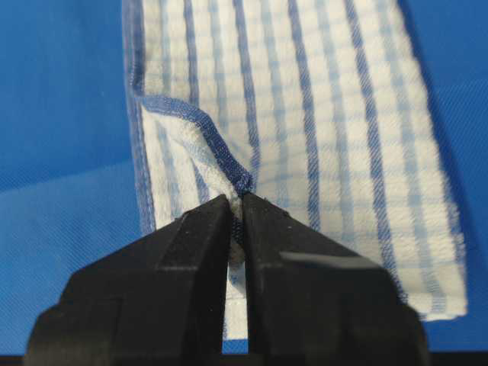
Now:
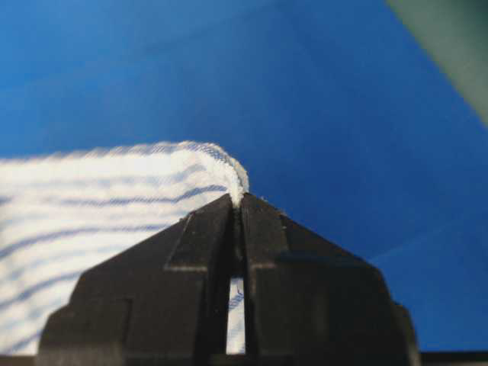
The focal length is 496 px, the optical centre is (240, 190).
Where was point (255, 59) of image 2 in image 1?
out of view
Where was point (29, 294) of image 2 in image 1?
out of view
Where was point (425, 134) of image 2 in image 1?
out of view
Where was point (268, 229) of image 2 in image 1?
on the gripper
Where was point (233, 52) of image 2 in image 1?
out of view
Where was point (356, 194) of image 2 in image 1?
out of view
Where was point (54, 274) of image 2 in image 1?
out of view
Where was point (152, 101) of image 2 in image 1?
out of view
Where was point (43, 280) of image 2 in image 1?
out of view
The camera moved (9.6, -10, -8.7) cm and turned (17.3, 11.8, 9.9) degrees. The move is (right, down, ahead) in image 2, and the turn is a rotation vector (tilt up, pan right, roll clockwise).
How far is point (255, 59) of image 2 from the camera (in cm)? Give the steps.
Match in image 1: out of view, so can't triangulate
Estimated depth ≈ 45.1 cm
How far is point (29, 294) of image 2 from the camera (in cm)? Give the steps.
Match in image 1: out of view, so can't triangulate
Estimated depth ≈ 34.1 cm
